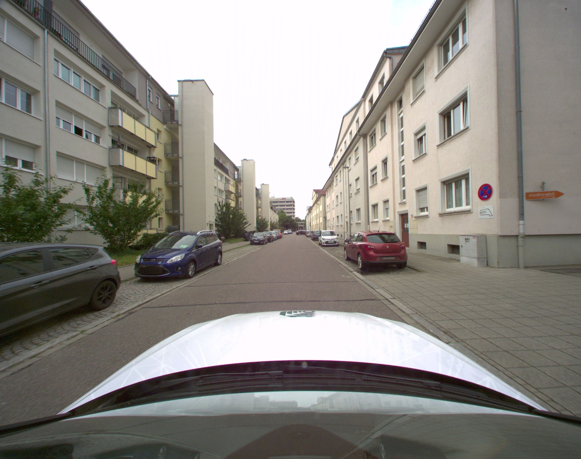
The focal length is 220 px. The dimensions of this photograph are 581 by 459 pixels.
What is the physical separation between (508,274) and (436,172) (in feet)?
18.4

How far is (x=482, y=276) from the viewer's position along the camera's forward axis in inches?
237

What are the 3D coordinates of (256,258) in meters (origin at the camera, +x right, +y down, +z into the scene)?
(-2.18, 1.70, 12.26)

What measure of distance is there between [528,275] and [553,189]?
123 inches

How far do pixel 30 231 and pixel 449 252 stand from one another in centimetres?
1675

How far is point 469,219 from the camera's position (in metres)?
8.25

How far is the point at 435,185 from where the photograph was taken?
10.2 metres

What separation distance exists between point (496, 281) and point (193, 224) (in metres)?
21.3

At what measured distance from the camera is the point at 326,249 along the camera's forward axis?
16.7 m

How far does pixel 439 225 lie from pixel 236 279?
9203 mm

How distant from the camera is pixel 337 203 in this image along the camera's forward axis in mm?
34069

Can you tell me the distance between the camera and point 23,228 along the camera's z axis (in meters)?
7.56

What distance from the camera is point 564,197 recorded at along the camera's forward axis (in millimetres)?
6999

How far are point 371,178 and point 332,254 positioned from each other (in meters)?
9.47

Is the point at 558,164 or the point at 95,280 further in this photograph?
the point at 558,164

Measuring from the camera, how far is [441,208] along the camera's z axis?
9902 mm

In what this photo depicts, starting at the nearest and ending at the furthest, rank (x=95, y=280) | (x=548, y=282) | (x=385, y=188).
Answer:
(x=95, y=280) < (x=548, y=282) < (x=385, y=188)

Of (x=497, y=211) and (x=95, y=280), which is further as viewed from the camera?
(x=497, y=211)

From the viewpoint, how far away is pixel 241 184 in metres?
45.3

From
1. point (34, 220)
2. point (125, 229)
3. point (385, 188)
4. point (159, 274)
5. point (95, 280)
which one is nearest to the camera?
point (95, 280)

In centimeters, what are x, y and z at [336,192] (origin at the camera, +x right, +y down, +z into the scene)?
(648, -545, 3347)

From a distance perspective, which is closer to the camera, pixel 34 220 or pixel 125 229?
pixel 34 220

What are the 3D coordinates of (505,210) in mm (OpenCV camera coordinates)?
(6833, -564, 7031)
